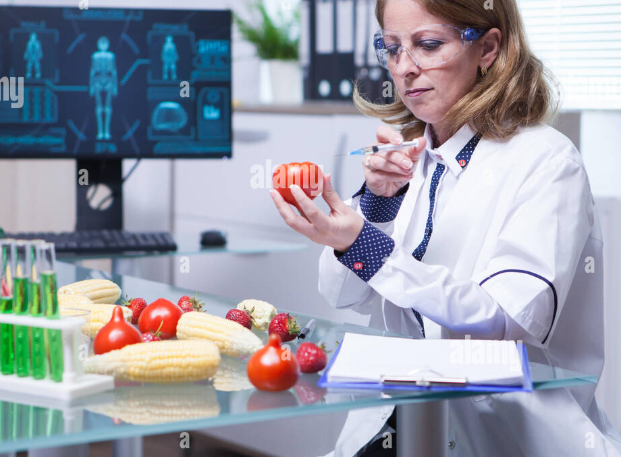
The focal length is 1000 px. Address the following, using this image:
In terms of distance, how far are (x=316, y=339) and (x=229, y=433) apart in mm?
2160

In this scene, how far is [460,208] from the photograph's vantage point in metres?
1.70

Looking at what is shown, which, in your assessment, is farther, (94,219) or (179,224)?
(179,224)

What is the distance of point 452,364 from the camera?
4.06ft

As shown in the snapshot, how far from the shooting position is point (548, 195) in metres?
1.57

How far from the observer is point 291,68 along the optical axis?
138 inches

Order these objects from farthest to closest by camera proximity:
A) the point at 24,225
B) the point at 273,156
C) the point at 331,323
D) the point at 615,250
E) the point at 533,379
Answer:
the point at 24,225 → the point at 273,156 → the point at 615,250 → the point at 331,323 → the point at 533,379

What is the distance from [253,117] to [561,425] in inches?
80.3

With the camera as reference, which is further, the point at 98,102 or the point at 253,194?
the point at 253,194

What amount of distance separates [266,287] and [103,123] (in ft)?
2.58

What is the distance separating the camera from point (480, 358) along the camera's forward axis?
127 cm

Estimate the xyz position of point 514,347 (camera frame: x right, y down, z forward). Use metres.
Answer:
(0.27, 0.16, 1.32)

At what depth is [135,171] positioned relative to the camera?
149 inches

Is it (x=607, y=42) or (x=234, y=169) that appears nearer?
(x=607, y=42)

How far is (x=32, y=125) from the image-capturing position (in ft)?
8.99

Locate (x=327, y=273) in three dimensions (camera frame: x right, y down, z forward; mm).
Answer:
(30, 83, 1840)

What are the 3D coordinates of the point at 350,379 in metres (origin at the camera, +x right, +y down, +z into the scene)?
(0.05, 0.18, 1.19)

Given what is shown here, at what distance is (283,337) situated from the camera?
1414 millimetres

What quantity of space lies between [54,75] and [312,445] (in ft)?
4.52

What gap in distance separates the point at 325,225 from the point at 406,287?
0.16 metres

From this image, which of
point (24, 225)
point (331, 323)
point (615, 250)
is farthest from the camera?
point (24, 225)

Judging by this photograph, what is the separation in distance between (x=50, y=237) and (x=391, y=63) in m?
1.26

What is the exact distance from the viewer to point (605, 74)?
9.19 feet
